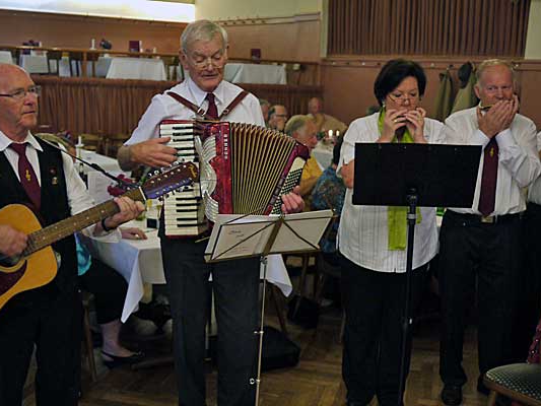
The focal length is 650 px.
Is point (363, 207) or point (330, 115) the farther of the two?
point (330, 115)

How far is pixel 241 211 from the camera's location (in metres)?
2.33

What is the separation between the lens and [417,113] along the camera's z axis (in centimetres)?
274

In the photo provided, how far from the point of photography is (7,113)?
87.2 inches

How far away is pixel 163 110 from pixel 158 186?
362mm

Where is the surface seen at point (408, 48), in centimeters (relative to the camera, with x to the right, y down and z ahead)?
(225, -253, 1068)

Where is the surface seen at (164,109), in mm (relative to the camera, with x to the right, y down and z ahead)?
(-406, -361, 2486)

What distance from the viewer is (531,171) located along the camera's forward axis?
10.1ft

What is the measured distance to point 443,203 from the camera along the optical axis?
260cm

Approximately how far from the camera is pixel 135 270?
3362 millimetres

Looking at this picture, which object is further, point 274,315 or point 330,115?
point 330,115

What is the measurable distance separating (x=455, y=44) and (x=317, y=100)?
2.31 m

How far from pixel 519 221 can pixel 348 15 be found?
9.00 meters

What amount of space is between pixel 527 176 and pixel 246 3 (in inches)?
456

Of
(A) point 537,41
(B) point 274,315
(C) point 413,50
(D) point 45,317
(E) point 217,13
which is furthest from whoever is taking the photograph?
(E) point 217,13

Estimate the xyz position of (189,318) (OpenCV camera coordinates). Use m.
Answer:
(-0.32, 0.46, 2.58)

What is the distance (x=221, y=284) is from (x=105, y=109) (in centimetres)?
792

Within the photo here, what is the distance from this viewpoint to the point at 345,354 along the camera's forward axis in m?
3.12

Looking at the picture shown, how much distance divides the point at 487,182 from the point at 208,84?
1.45 m

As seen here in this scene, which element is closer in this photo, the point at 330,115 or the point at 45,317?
the point at 45,317

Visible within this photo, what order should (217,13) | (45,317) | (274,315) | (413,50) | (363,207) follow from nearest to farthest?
1. (45,317)
2. (363,207)
3. (274,315)
4. (413,50)
5. (217,13)

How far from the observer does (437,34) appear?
10253 millimetres

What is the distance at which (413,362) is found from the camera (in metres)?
3.94
